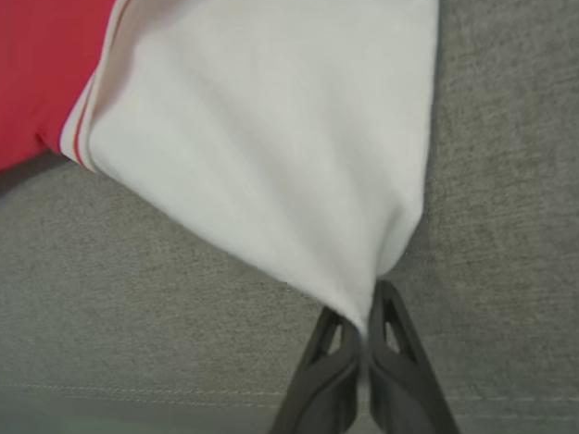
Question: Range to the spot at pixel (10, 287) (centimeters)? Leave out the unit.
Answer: 26.8

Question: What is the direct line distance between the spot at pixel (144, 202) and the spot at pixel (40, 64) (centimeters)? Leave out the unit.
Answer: 7.7

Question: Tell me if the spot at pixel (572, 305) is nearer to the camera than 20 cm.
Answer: Yes

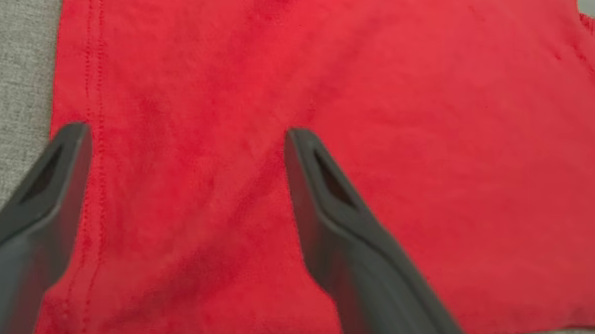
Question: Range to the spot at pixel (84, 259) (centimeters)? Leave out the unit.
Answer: 12.9

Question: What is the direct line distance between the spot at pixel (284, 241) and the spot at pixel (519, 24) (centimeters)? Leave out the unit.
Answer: 29.1

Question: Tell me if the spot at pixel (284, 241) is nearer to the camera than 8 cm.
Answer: No

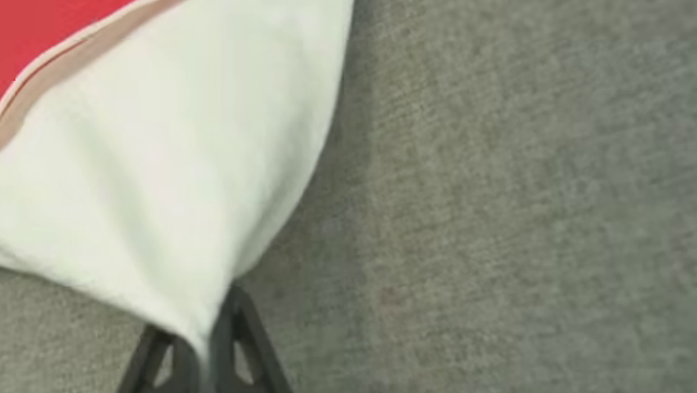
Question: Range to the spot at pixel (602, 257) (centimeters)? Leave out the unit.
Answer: 11.8

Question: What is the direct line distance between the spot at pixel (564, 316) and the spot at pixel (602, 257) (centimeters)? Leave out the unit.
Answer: 1.2

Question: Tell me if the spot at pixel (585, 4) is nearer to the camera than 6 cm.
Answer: No

